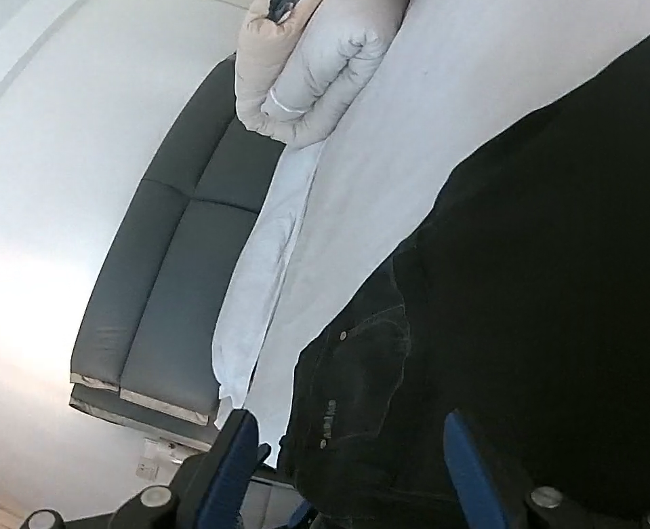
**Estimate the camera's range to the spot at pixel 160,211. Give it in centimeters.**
It's about 171.1 cm away.

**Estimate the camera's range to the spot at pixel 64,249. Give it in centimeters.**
163.4 cm from the camera.

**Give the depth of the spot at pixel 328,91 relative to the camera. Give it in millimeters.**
1173 mm.

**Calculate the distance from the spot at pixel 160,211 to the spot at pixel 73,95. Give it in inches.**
It comes to 40.1 in.

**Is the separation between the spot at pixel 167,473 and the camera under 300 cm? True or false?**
true

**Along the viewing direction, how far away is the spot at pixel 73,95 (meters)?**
1.885 m from the camera.

